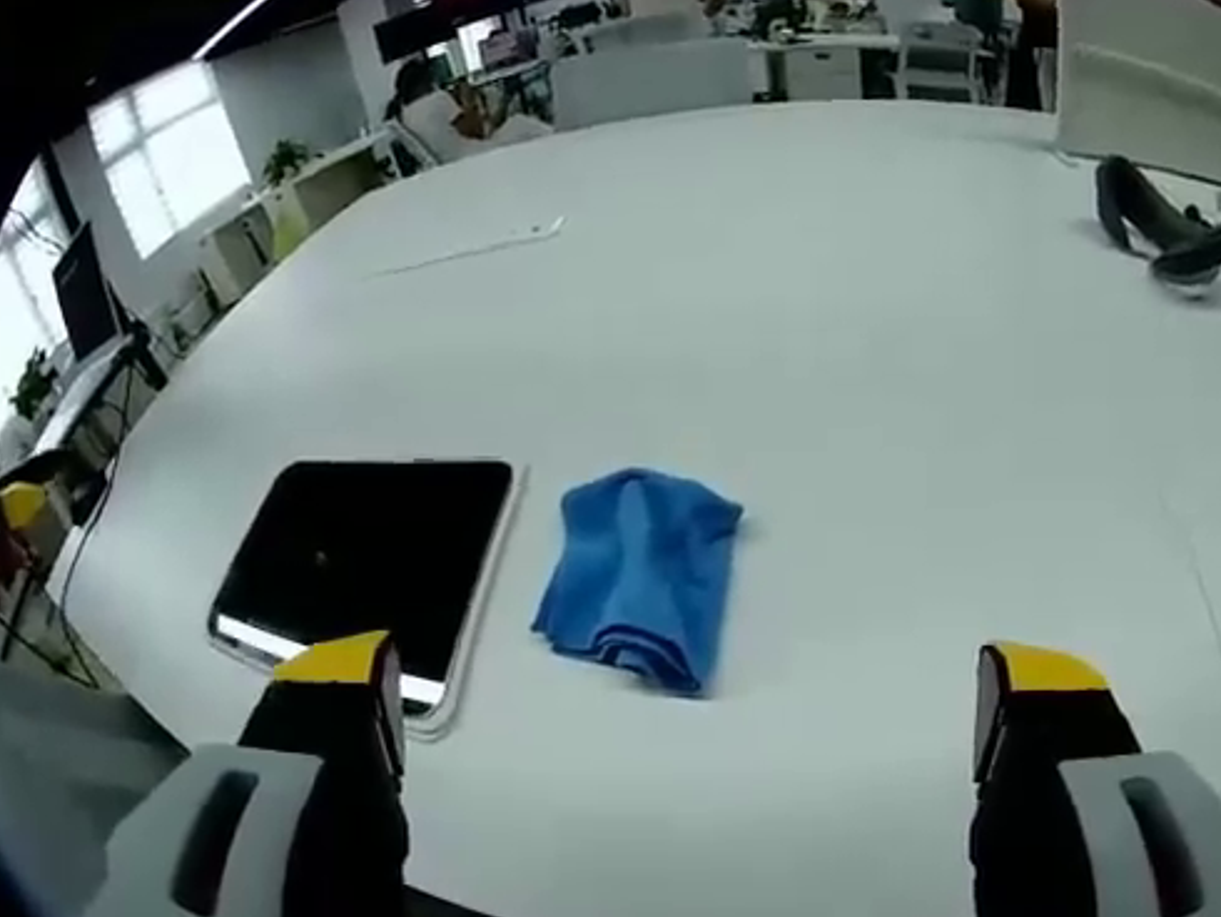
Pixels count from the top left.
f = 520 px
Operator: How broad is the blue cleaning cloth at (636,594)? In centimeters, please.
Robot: ~7.6 centimeters
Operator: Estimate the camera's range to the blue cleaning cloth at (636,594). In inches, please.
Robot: ~7.8 inches
